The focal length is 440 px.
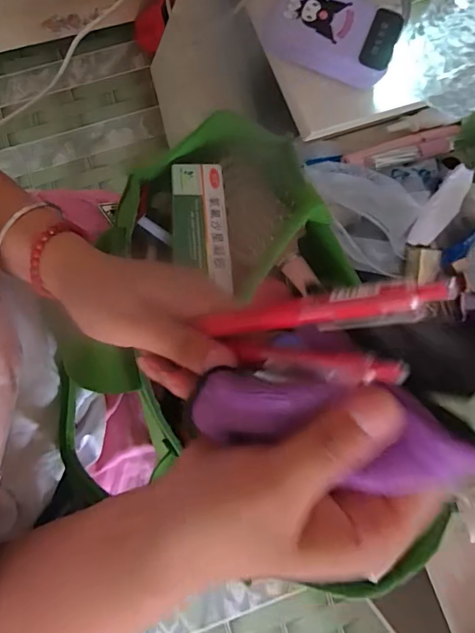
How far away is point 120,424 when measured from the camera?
0.463 metres

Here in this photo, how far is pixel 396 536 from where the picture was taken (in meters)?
0.203

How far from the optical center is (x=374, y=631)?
1.117 m

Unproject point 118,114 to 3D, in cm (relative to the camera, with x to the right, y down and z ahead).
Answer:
(-31.3, -53.7, 99.9)

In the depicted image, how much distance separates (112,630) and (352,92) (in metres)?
0.374

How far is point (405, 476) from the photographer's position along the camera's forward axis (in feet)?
0.653

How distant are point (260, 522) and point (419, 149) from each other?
1.226 ft

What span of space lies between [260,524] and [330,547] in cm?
2.7

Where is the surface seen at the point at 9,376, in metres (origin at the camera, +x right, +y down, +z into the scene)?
(-0.145, 0.032, 0.270)

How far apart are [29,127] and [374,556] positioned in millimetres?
1100

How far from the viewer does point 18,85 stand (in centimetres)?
95.3

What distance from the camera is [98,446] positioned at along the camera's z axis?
435 millimetres

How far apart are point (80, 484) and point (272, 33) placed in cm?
38.2

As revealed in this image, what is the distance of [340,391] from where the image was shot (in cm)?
19.4

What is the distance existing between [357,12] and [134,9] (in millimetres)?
857

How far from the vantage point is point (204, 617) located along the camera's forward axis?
106.4 cm

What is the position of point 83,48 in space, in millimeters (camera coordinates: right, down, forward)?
(-418, -733, 972)

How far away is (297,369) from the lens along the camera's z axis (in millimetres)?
203
